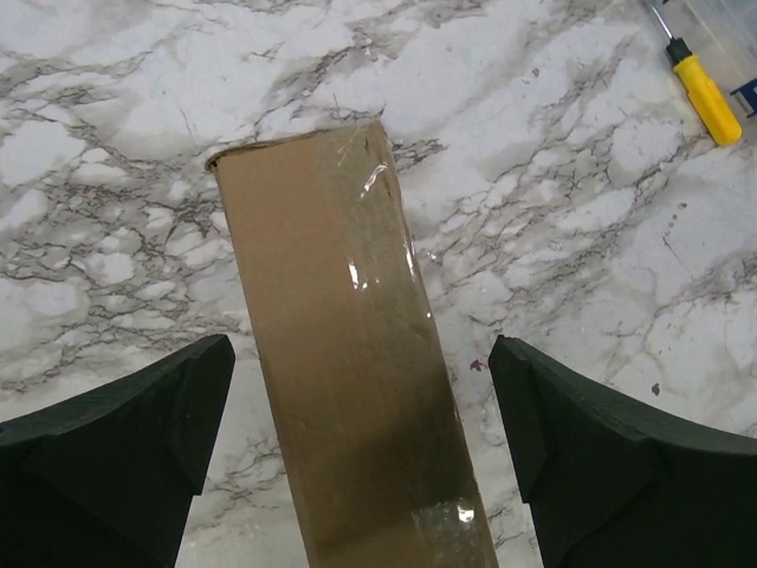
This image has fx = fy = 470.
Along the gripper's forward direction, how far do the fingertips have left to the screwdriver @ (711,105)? Roughly 11 in
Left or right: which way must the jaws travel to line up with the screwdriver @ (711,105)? Right
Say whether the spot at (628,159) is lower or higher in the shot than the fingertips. Higher
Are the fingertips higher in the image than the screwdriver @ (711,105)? No
